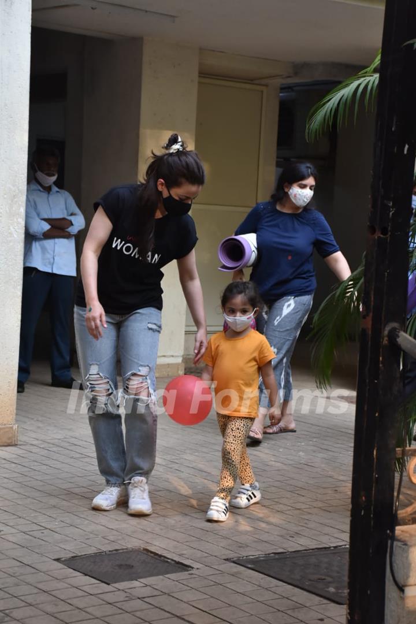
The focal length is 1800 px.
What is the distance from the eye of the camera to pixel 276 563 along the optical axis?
8.48 meters

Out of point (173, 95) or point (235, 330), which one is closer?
point (235, 330)

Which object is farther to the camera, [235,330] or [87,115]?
[87,115]

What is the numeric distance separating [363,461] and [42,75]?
15587 mm

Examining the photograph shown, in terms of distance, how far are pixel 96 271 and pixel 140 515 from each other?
1355 millimetres

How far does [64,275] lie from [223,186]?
379cm

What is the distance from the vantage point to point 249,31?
16287 mm

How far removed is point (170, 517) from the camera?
967cm

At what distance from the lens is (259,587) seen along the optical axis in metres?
7.90

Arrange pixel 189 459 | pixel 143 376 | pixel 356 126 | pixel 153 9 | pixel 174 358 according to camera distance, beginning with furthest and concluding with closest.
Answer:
pixel 356 126, pixel 174 358, pixel 153 9, pixel 189 459, pixel 143 376

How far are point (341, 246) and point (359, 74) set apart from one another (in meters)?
16.9

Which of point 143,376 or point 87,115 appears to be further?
point 87,115

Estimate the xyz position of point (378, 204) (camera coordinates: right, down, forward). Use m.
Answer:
(0.49, -0.31, 5.20)

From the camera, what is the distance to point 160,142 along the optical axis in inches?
682

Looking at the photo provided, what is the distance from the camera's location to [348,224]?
84.4 feet

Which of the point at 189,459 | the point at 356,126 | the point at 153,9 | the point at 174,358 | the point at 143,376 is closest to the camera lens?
the point at 143,376

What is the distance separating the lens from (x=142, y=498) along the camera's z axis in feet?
31.7

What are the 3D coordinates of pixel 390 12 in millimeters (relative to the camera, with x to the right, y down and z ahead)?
(521, -856, 5129)

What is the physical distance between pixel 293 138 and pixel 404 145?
21736 millimetres

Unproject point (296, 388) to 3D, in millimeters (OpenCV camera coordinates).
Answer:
(871, 757, 17751)

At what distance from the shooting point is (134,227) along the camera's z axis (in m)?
9.40

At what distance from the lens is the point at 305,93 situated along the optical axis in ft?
85.3

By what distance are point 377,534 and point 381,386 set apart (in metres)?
0.43
